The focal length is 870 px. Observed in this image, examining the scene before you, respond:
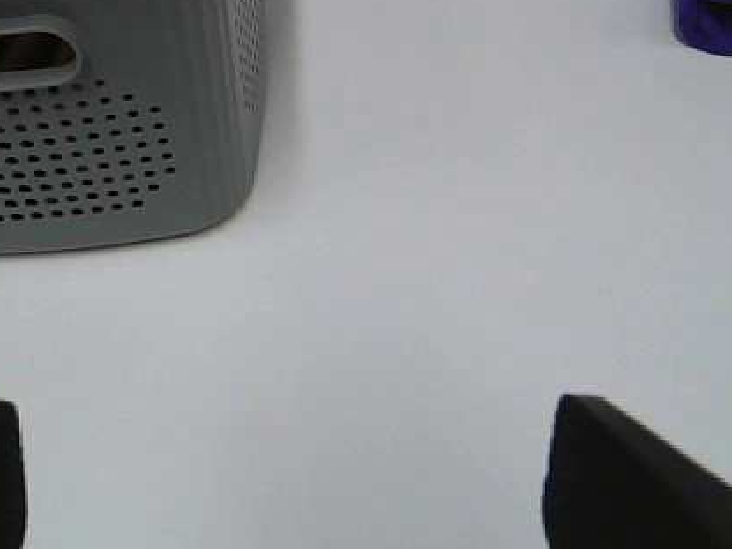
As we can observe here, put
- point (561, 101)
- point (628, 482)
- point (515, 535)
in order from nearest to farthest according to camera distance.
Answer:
point (628, 482) → point (515, 535) → point (561, 101)

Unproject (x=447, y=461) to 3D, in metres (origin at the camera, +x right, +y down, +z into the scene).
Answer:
(0.035, 0.081, 0.390)

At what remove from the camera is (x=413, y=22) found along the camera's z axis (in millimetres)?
583

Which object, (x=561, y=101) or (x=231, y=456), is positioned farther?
(x=561, y=101)

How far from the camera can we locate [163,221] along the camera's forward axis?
17.75 inches

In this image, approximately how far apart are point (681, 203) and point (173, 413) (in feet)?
0.937

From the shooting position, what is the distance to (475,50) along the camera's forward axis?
0.563m

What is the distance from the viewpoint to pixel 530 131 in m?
0.516

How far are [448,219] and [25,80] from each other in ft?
0.751

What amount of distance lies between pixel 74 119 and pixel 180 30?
0.067 m

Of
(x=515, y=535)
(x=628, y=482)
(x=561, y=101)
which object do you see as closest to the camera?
(x=628, y=482)

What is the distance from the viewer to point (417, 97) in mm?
536

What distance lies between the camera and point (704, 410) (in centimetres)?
40.5

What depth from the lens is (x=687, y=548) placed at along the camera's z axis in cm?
9.0

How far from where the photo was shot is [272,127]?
0.522m

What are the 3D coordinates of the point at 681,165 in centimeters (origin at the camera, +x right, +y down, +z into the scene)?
(17.2, -6.1, 49.7)

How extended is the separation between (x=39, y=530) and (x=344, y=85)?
0.314 m

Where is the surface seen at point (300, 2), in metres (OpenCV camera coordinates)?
(-0.045, -0.190, 0.599)

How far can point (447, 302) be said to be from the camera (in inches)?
17.38

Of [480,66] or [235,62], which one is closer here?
[235,62]

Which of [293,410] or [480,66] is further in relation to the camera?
[480,66]

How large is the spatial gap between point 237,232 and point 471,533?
0.199 meters

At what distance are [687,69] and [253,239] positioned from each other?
0.938 ft
